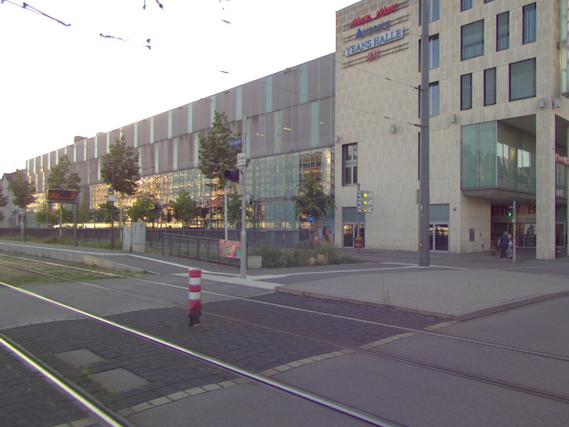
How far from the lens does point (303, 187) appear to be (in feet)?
122

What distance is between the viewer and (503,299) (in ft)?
27.5

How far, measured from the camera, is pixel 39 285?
10616mm

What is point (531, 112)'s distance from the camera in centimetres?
2976

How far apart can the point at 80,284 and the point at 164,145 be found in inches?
2110

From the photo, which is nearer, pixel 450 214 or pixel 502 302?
pixel 502 302

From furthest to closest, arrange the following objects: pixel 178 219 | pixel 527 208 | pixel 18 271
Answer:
pixel 178 219, pixel 527 208, pixel 18 271

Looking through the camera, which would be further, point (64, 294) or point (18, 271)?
point (18, 271)

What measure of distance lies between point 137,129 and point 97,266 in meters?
55.8

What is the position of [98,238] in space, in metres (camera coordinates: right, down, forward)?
(-12.58, 1.62, 29.95)

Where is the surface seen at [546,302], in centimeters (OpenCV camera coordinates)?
(512, 167, 861)

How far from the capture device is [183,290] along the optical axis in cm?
988

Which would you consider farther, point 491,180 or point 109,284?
point 491,180

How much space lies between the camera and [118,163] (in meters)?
25.0

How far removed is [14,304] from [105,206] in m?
63.0

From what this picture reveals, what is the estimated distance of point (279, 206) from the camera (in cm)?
4576

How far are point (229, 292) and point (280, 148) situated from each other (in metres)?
37.0

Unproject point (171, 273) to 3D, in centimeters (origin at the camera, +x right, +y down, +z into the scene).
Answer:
(-336, 172, 1311)

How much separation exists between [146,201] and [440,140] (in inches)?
1577

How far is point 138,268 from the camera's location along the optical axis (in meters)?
14.5

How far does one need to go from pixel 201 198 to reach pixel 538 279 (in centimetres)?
4689

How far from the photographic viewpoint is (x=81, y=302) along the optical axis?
27.4 ft

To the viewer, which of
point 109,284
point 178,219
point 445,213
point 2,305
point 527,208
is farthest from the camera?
point 178,219
